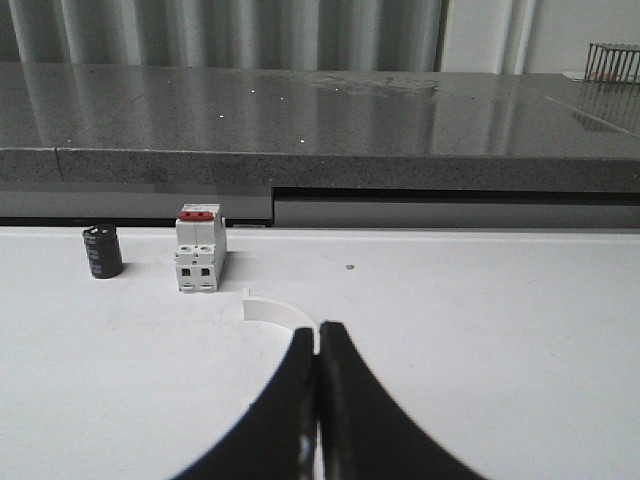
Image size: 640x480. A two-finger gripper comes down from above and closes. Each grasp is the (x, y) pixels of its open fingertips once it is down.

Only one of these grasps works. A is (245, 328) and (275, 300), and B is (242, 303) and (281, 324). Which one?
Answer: A

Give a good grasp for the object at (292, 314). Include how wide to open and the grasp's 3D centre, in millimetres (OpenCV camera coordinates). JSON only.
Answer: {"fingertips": [[258, 334], [297, 303]], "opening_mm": 55, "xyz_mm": [-33, 78, 425]}

